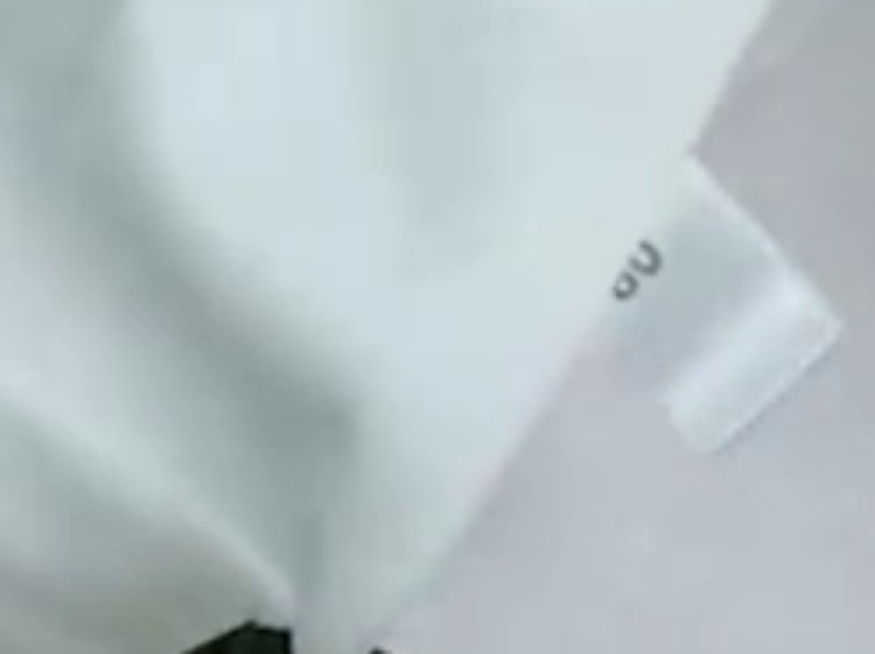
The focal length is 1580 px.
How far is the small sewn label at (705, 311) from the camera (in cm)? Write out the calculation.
Actual size ≈ 2.1 cm
Edges: (640, 372), (776, 246)
Size in pixels = √((776 − 640)² + (372 − 246)²) = 185 px
Depth = focal length × actual size ÷ size in pixels = 1580 × 2.1 ÷ 185 = 17.9 cm
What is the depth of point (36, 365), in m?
0.17
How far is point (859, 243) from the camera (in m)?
0.18
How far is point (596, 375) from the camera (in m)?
0.18
